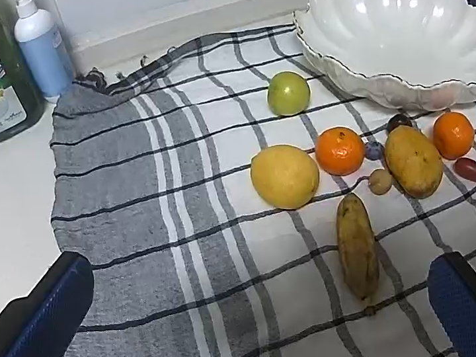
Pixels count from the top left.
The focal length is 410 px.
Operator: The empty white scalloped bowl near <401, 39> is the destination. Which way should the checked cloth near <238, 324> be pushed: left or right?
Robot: right
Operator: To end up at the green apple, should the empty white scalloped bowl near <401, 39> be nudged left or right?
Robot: left
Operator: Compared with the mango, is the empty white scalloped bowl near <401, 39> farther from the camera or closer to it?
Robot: farther
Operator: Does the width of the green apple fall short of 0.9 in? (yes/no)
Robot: No.
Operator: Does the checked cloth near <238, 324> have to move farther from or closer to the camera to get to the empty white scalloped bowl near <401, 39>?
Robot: farther
